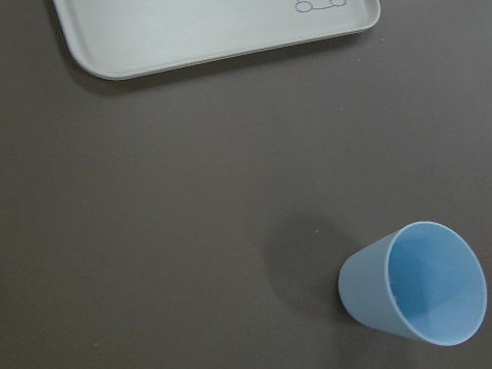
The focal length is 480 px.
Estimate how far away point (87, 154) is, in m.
0.36
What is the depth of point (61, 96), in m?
0.37
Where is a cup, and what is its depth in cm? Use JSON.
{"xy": [413, 285], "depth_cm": 36.7}
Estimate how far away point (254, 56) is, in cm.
43.3
